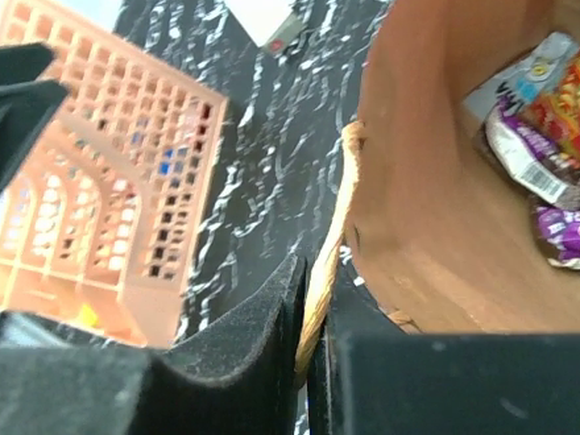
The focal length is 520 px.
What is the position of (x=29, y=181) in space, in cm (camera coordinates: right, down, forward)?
(-35.1, -5.0, 73.3)

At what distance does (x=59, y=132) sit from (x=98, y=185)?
7.6 centimetres

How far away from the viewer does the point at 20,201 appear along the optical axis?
2.572ft

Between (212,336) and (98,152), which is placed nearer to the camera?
(212,336)

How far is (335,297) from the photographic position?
0.106 metres

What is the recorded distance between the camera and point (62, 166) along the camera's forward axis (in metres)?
0.686

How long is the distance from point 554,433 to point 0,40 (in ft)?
1.760

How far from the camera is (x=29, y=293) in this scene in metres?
0.732

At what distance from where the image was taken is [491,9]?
0.982 feet

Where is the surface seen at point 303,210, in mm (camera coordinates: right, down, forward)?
(16, -8, 556)

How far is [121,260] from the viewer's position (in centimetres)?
66.5

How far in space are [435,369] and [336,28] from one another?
601mm

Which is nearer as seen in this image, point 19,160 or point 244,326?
point 244,326

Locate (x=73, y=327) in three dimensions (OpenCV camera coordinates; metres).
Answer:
(-0.308, 0.157, 0.773)

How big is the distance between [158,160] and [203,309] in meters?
0.178

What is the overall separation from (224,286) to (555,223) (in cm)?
37.5

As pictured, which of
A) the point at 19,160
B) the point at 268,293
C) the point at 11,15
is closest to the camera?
the point at 268,293

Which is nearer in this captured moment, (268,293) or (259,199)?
(268,293)

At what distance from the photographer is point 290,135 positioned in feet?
1.947

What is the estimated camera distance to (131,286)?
0.581 meters

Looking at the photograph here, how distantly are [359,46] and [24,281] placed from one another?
53.6 centimetres

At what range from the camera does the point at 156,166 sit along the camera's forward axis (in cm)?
60.0

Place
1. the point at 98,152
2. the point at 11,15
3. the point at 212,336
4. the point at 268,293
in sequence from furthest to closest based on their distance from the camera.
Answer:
the point at 98,152, the point at 11,15, the point at 268,293, the point at 212,336
